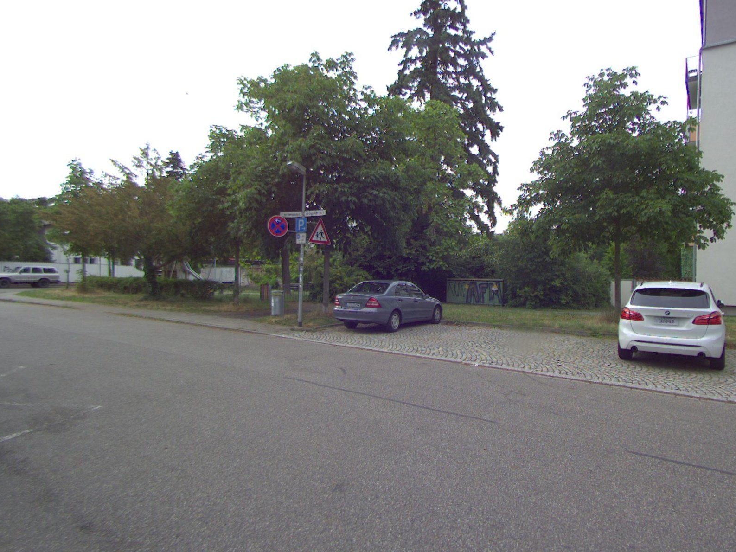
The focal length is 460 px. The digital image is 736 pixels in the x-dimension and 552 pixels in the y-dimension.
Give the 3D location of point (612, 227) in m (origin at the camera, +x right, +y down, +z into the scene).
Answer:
(7.31, -1.40, 13.16)

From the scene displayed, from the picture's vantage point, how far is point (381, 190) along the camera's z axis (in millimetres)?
14053

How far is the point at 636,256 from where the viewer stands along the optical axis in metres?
58.8

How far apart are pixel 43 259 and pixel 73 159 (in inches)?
858

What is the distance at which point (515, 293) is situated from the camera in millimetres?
22315

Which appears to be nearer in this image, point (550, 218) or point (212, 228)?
point (550, 218)

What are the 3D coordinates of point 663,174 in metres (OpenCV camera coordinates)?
(8.12, -2.67, 12.00)

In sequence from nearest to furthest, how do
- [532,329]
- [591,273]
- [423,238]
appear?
[532,329] < [591,273] < [423,238]

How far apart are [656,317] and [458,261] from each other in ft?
63.9

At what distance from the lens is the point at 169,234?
63.7ft

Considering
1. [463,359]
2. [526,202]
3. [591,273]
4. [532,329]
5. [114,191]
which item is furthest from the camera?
[591,273]

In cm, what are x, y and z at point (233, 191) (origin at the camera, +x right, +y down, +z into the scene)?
(-444, -271, 1563)

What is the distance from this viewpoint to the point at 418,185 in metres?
16.0

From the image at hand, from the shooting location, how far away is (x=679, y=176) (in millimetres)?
11844

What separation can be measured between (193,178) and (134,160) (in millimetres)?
6171

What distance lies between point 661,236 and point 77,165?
99.7 ft

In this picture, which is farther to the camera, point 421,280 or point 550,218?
point 421,280

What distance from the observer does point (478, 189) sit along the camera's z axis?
3531 centimetres

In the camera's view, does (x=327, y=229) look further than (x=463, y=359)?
Yes

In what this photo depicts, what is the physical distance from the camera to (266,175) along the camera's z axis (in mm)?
14240

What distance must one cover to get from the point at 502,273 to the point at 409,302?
10.9 metres

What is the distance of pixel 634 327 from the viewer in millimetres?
8388

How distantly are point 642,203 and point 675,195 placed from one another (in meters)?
0.91
